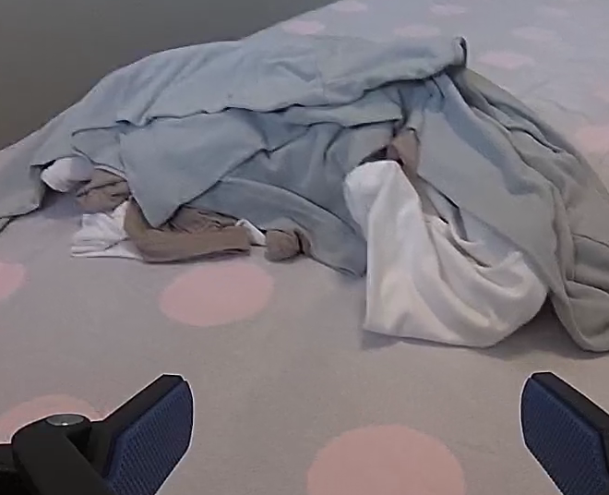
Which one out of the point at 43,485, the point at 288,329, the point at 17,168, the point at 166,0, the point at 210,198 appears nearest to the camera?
the point at 43,485

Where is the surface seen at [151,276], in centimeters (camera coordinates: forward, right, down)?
(47.8, -10.8, 2.1)

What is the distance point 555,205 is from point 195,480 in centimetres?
26.7

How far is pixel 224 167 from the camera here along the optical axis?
1.615 feet

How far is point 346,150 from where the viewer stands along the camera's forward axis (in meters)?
0.46

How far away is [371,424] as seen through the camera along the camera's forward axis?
348mm

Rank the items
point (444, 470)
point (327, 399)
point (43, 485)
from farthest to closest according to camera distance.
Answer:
point (327, 399) → point (444, 470) → point (43, 485)

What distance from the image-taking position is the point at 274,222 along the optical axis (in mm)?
494

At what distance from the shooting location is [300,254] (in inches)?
19.16

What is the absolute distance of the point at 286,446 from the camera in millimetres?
340

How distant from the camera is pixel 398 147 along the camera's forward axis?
1.485 ft

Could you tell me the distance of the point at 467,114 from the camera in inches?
17.55

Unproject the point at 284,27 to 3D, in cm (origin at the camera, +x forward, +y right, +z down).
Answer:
(106.7, -3.5, -35.2)

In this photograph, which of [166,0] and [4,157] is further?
[166,0]

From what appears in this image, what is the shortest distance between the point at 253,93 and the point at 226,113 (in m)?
0.02

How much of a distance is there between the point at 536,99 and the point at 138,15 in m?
1.43

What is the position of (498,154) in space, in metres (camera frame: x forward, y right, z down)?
(0.429, 0.125, -0.060)

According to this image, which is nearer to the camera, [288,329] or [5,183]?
[288,329]

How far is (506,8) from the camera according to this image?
1.12 metres

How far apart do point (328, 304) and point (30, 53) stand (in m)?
1.47

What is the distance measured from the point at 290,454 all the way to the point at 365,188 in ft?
0.57

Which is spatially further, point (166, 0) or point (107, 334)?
point (166, 0)
